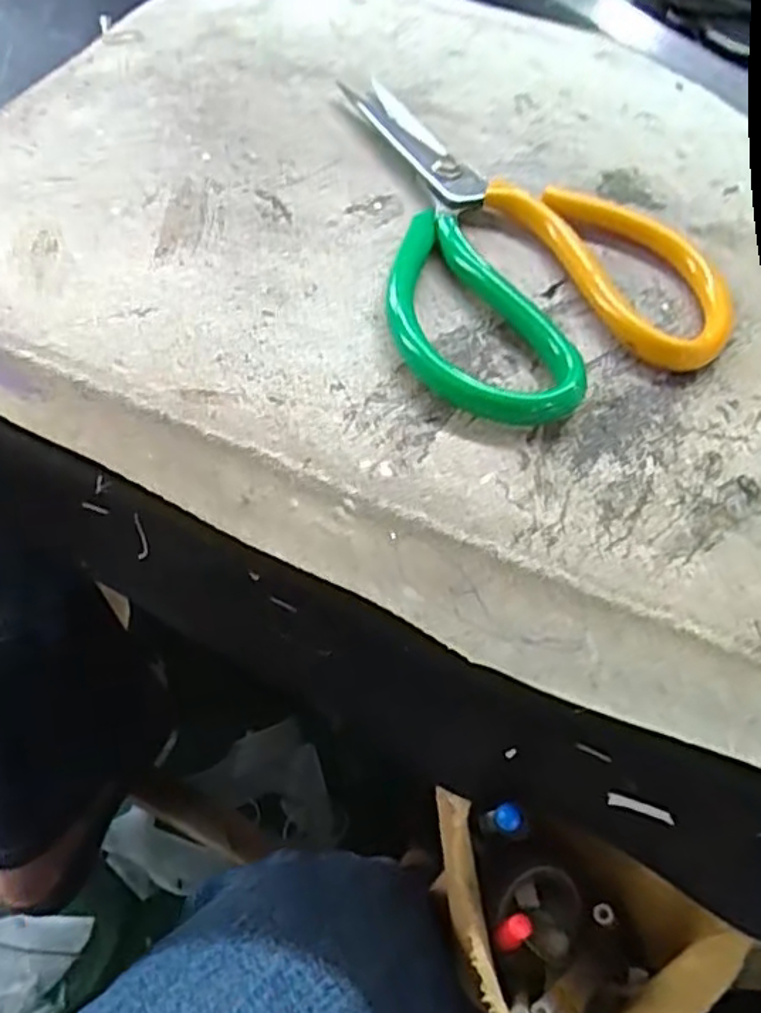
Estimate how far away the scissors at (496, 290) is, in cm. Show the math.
Edges: (348, 104), (728, 293)
True span across the line of sight: about 15.3 cm
Apparent span = sqrt((728 - 348)^2 + (293 - 104)^2) = 424 px
Focal length: about 810 px
Distance from the camera = focal length * true span / apparent span = 810 * 15.3 / 424 = 29.2 cm
